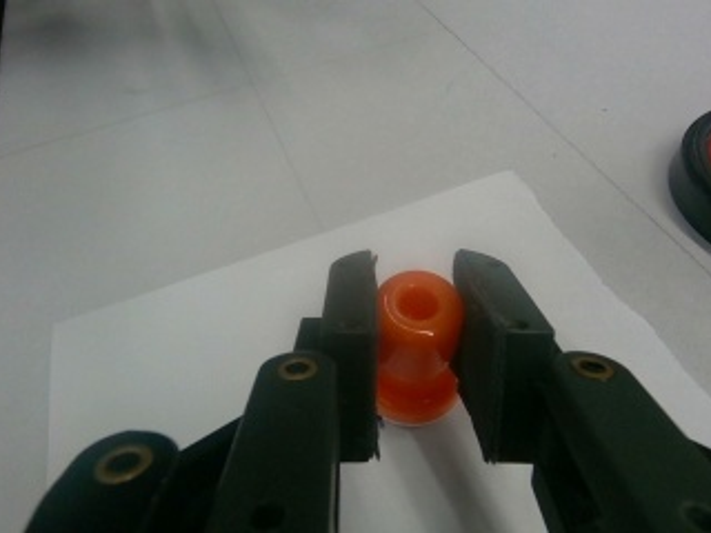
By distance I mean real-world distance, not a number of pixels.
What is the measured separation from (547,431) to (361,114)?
0.482 ft

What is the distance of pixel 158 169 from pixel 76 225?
33 millimetres

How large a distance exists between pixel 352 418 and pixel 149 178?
137 millimetres

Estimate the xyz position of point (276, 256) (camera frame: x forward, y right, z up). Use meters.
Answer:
(0.148, -0.024, 0.003)

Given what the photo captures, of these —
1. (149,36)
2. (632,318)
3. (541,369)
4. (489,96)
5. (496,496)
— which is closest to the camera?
(541,369)

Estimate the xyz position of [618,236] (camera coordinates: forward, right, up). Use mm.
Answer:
(140, 78, 9)

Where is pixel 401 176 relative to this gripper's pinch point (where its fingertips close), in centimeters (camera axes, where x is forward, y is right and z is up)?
(5.2, 0.3, 3.7)

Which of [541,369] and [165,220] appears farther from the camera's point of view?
[165,220]

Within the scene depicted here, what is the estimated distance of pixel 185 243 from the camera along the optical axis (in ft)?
0.508

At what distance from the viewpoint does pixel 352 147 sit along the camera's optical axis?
0.175 meters

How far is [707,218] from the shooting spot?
0.433ft

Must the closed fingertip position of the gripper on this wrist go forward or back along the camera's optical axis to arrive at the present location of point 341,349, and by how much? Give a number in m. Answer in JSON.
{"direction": "back", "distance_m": 0.042}

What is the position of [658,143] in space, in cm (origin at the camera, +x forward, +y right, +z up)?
(16.2, 10.5, 4.3)

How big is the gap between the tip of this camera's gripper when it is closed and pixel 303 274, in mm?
42

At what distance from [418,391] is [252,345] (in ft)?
0.182

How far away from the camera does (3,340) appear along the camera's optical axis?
0.139 metres

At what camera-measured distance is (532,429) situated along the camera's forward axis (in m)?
0.070

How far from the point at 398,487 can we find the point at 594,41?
7.78 inches

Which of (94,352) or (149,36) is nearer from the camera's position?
(94,352)

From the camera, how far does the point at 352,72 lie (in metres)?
0.204

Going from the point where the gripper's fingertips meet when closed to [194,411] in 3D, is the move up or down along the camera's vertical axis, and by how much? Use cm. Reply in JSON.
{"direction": "down", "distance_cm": 3.0}

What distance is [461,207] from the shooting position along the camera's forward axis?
0.152 metres

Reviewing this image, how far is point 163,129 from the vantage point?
192 millimetres

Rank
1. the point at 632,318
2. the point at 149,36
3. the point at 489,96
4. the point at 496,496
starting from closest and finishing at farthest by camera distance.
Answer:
1. the point at 496,496
2. the point at 632,318
3. the point at 489,96
4. the point at 149,36

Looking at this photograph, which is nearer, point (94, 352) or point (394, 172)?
point (94, 352)

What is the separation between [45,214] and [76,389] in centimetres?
7.4

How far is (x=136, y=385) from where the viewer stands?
0.126m
